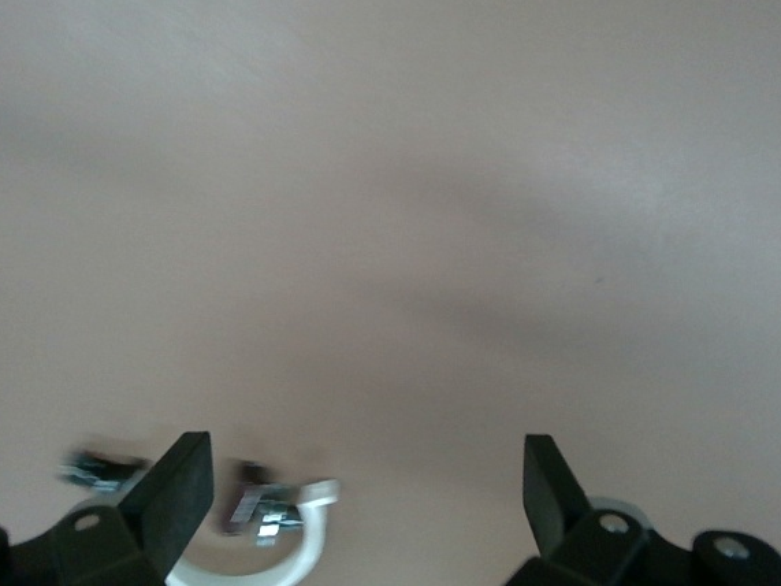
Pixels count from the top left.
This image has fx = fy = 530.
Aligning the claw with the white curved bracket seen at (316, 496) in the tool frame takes 6.6 cm left and 17.5 cm down.
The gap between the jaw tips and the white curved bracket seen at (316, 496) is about 35.2 cm.
